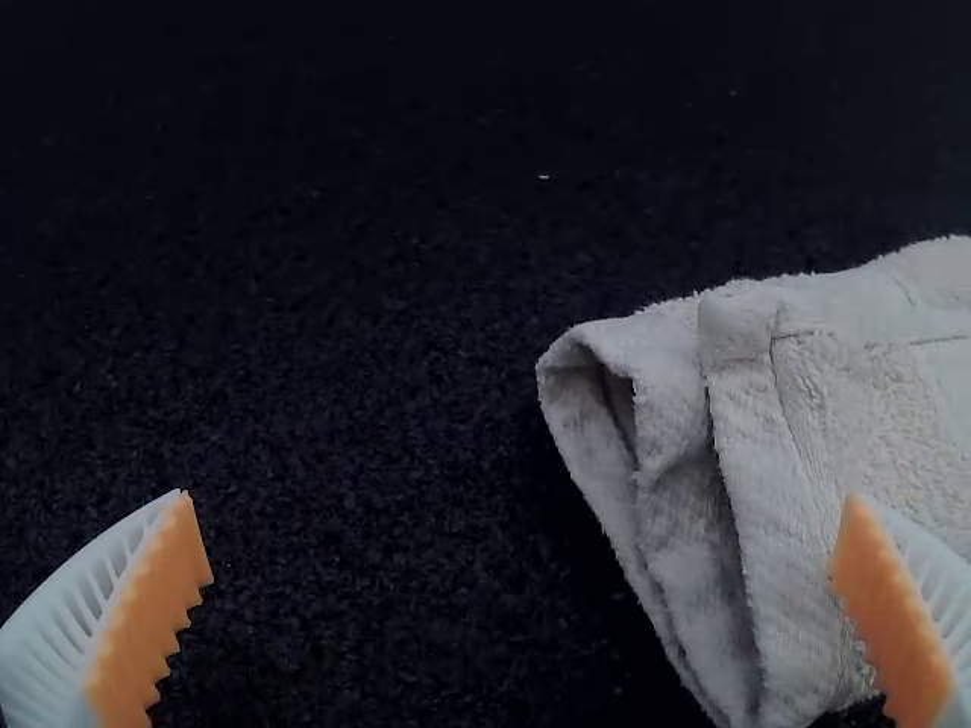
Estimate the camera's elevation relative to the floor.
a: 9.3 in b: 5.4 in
b
